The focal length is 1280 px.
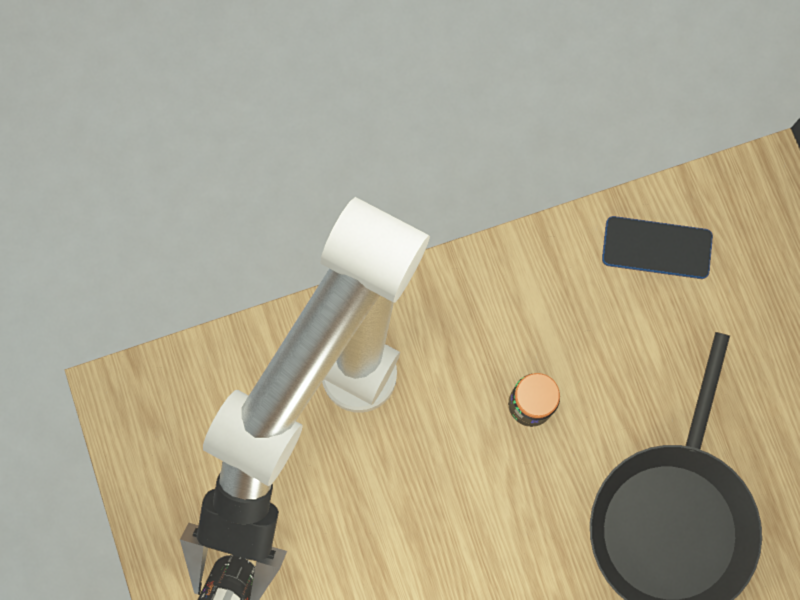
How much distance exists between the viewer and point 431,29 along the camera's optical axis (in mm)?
2852

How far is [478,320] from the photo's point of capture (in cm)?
188.8

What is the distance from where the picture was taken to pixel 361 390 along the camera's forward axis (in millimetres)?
1731

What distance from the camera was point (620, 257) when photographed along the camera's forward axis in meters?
1.901

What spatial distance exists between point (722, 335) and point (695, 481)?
21.4 cm

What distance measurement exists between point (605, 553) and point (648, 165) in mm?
1204

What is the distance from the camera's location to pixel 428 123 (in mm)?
2803

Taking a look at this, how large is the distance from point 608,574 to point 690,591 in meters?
0.126

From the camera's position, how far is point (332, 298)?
1.395 m

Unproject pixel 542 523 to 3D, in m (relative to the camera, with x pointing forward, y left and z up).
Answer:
(1.823, -0.203, -0.318)

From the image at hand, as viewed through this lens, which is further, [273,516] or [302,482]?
[302,482]

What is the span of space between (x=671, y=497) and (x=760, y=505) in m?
0.128

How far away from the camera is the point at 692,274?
189.6cm

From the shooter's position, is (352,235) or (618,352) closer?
(352,235)

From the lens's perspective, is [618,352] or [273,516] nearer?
[273,516]

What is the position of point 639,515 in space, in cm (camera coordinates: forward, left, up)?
(182.2, -34.1, -30.6)

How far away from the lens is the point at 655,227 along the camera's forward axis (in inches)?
75.24
